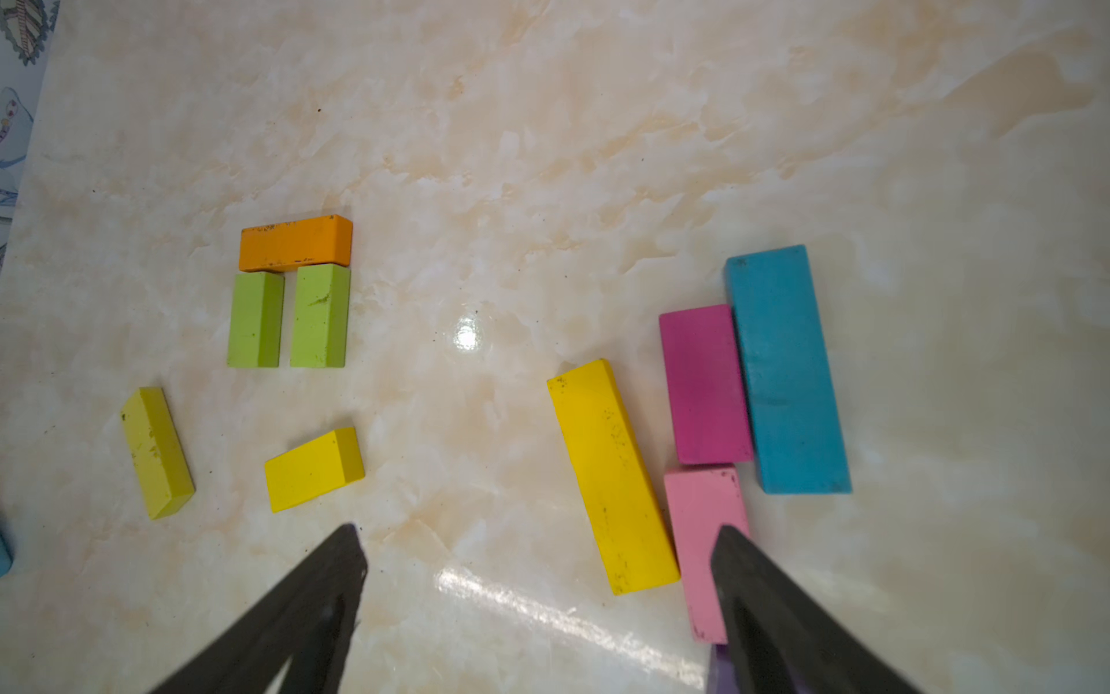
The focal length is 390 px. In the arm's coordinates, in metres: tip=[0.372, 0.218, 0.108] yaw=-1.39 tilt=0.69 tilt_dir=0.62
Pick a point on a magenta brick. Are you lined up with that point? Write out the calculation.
Magenta brick: at (703, 384)
Spot straight below the gripper: (608, 488)
Offset right in the picture: about 0.041 m
Offset up in the picture: about 0.042 m
Picture right, in the arm's axes = (cos(yaw), sin(yaw)) = (cos(-1.39), sin(-1.39)) = (0.180, -0.984)
Picture up, in the arm's axes = (-sin(yaw), cos(yaw)) = (0.984, 0.180)
Move = offset right * picture right + offset up * picture up = 0.041 * (0.180, -0.984) + 0.042 * (0.984, 0.180) = (0.049, -0.033) m
Target = tip + move = (0.372, 0.218) + (0.049, -0.033) = (0.421, 0.185) m
Distance to move = sqrt(0.049^2 + (-0.033)^2) = 0.059 m
Lined up (within 0.02 m)? 0.059 >= 0.02, so no
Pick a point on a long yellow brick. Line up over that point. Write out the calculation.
Long yellow brick: at (611, 476)
Spot straight below the gripper: (608, 488)
Offset right in the picture: about 0.002 m
Offset up in the picture: about 0.005 m
Picture right, in the arm's axes = (cos(yaw), sin(yaw)) = (cos(-1.39), sin(-1.39)) = (0.180, -0.984)
Picture up, in the arm's axes = (-sin(yaw), cos(yaw)) = (0.984, 0.180)
Move = offset right * picture right + offset up * picture up = 0.002 * (0.180, -0.984) + 0.005 * (0.984, 0.180) = (0.005, -0.001) m
Target = tip + move = (0.372, 0.218) + (0.005, -0.001) = (0.377, 0.217) m
Distance to move = sqrt(0.005^2 + (-0.001)^2) = 0.005 m
Lined up to begin with (within 0.02 m)? 0.005 < 0.02, so yes
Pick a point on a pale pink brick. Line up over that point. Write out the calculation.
Pale pink brick: at (703, 528)
Spot straight below the gripper: (608, 488)
Offset right in the picture: about 0.038 m
Offset up in the picture: about -0.012 m
Picture right, in the arm's axes = (cos(yaw), sin(yaw)) = (cos(-1.39), sin(-1.39)) = (0.180, -0.984)
Picture up, in the arm's axes = (-sin(yaw), cos(yaw)) = (0.984, 0.180)
Move = offset right * picture right + offset up * picture up = 0.038 * (0.180, -0.984) + (-0.012) * (0.984, 0.180) = (-0.005, -0.040) m
Target = tip + move = (0.372, 0.218) + (-0.005, -0.040) = (0.367, 0.178) m
Distance to move = sqrt((-0.005)^2 + (-0.040)^2) = 0.040 m
Lined up to begin with (within 0.02 m)? 0.040 >= 0.02, so no
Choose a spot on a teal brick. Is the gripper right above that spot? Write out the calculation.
Teal brick: at (786, 373)
Spot straight below the gripper: (608, 488)
Offset right in the picture: about 0.071 m
Offset up in the picture: about 0.046 m
Picture right, in the arm's axes = (cos(yaw), sin(yaw)) = (cos(-1.39), sin(-1.39)) = (0.180, -0.984)
Picture up, in the arm's axes = (-sin(yaw), cos(yaw)) = (0.984, 0.180)
Move = offset right * picture right + offset up * picture up = 0.071 * (0.180, -0.984) + 0.046 * (0.984, 0.180) = (0.058, -0.062) m
Target = tip + move = (0.372, 0.218) + (0.058, -0.062) = (0.430, 0.156) m
Distance to move = sqrt(0.058^2 + (-0.062)^2) = 0.085 m
Lined up (within 0.02 m)? 0.085 >= 0.02, so no
